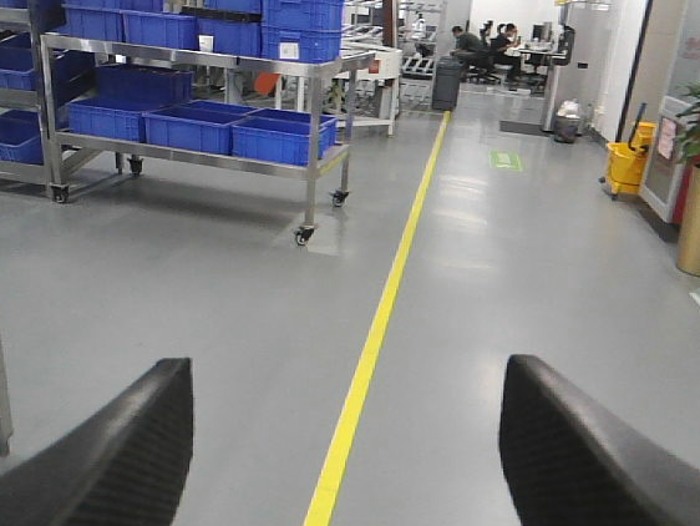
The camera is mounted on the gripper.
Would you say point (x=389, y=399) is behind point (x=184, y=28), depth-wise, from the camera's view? no
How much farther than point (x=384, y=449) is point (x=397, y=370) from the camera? By about 0.39 metres.
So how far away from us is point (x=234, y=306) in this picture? Close to 2.49 metres.
